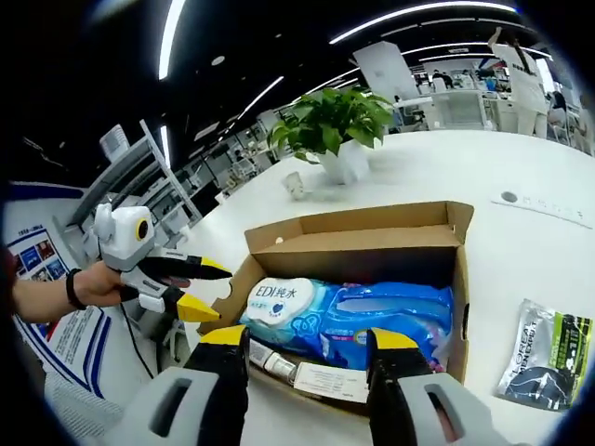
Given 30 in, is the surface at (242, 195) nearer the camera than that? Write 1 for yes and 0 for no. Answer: 0
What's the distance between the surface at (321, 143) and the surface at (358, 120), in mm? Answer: 126 mm
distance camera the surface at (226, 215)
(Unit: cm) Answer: 101.4 cm
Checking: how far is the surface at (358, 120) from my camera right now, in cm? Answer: 45.5 cm
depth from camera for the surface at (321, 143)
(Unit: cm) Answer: 48.7 cm
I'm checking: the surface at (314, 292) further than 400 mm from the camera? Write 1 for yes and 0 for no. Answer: 0
